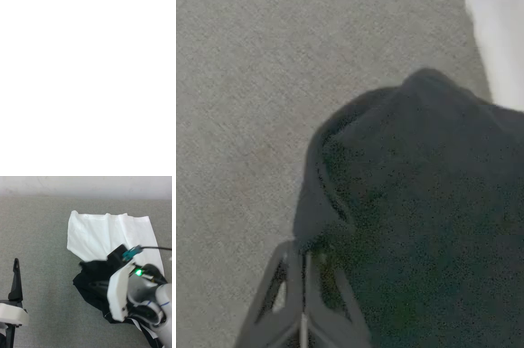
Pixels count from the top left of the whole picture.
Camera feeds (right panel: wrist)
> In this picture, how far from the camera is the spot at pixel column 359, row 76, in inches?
10 inches.
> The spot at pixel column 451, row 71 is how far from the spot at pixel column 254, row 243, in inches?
6 inches.
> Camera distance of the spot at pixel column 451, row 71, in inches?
10 inches.
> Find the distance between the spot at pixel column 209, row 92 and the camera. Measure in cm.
28 centimetres.
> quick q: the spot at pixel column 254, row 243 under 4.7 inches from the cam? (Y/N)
N.
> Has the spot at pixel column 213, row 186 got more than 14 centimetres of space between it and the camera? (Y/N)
Y.
